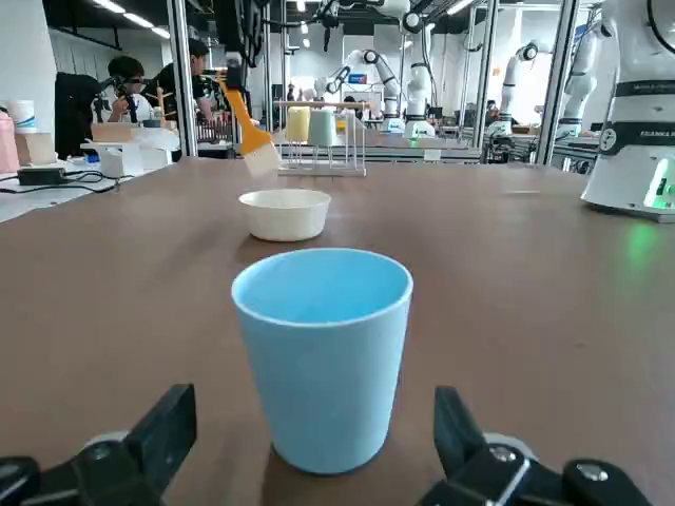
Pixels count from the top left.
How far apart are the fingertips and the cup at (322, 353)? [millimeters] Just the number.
15

